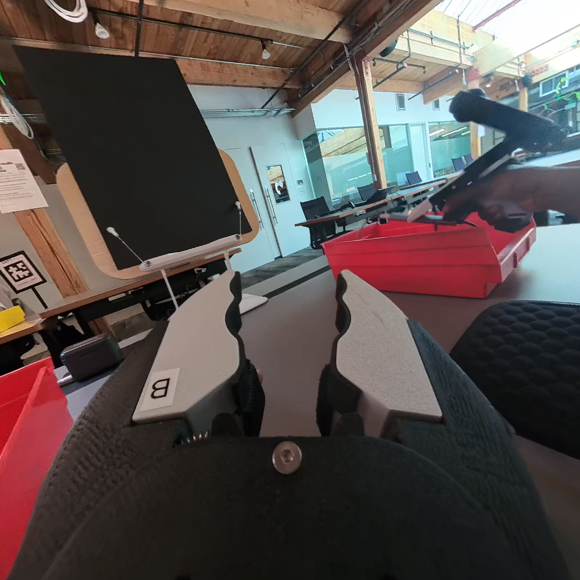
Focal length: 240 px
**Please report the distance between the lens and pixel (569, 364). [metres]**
0.18 metres

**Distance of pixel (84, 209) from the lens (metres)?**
0.44 metres

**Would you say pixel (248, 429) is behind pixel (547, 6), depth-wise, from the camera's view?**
no

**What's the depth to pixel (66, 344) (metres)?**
1.69 metres

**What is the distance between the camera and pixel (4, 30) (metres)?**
2.56 metres

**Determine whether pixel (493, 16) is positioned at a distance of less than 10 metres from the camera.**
yes

